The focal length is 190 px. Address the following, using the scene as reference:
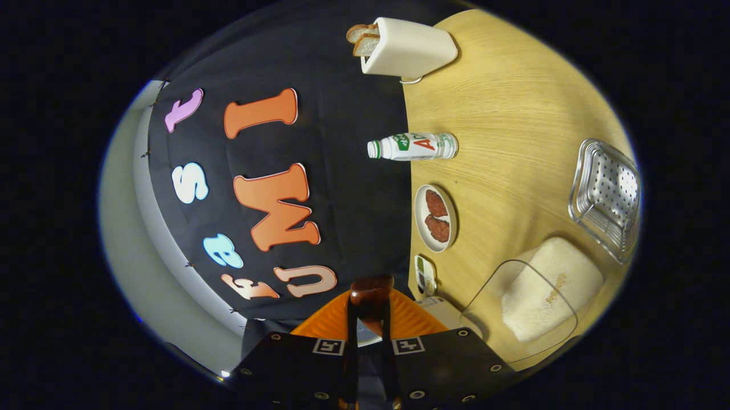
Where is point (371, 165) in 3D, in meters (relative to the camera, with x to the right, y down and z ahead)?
(0.018, -0.193, 0.690)

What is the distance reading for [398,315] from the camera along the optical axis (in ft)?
0.313

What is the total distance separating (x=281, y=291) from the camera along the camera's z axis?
2.928 feet

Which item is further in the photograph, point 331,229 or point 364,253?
point 364,253

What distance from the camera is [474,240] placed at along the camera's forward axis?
355 mm

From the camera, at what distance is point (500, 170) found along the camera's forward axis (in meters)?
0.244

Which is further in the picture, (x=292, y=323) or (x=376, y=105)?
(x=292, y=323)

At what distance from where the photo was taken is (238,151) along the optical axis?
1.792 ft

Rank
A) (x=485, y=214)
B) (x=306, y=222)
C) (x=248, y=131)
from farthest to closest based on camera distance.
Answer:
(x=306, y=222)
(x=248, y=131)
(x=485, y=214)

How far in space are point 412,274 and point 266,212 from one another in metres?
0.751

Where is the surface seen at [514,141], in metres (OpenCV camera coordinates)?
(0.226, -0.118, 0.192)

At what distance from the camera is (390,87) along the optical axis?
556 mm

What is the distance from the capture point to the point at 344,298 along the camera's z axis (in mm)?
121

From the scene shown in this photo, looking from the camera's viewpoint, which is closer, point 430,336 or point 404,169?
point 430,336

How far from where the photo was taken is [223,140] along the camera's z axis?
1.671 feet

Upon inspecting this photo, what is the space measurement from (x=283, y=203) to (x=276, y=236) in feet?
0.599

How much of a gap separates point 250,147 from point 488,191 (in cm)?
76.0

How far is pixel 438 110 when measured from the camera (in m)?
0.360

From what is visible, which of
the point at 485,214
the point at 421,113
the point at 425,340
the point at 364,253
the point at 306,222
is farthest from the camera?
the point at 364,253

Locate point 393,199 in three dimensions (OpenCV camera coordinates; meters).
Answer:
(0.113, -0.049, 0.772)

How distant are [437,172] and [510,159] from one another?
0.817 feet

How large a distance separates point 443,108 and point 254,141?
642 mm

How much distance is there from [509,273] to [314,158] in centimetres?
69.7
